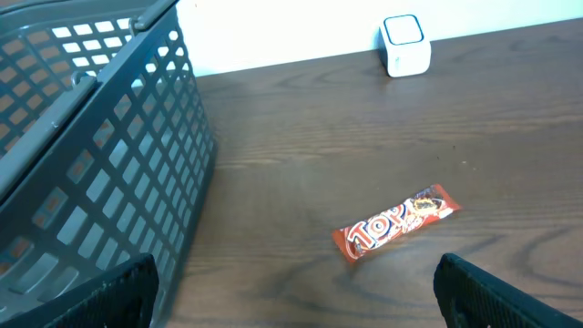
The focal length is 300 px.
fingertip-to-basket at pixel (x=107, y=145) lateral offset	Left 15.1 centimeters
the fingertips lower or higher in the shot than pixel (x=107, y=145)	Lower
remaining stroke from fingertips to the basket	15.0 centimeters
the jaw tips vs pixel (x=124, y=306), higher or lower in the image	Higher
